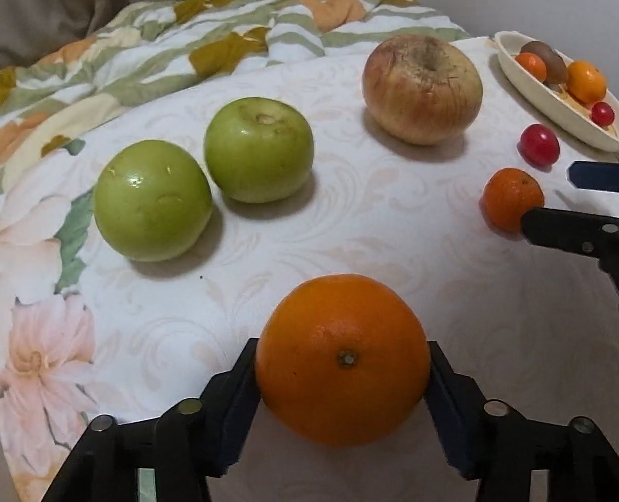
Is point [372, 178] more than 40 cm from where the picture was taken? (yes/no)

no

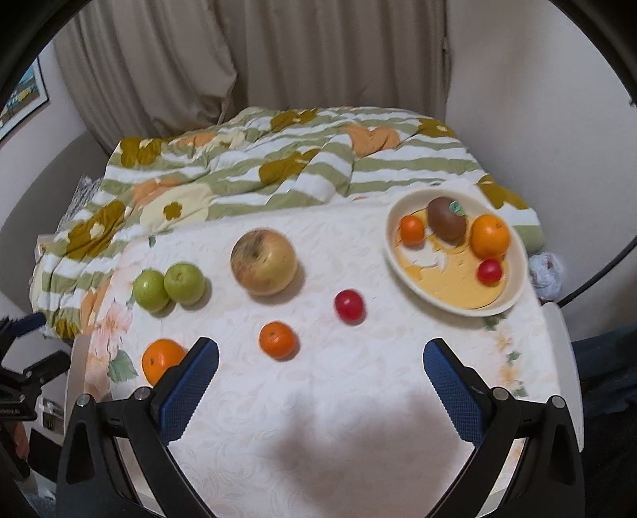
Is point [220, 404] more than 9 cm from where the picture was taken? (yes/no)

yes

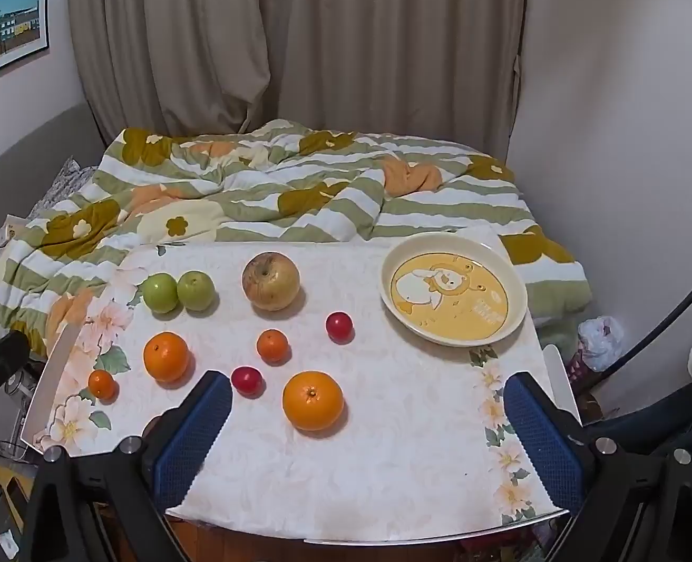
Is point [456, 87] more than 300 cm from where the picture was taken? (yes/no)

no

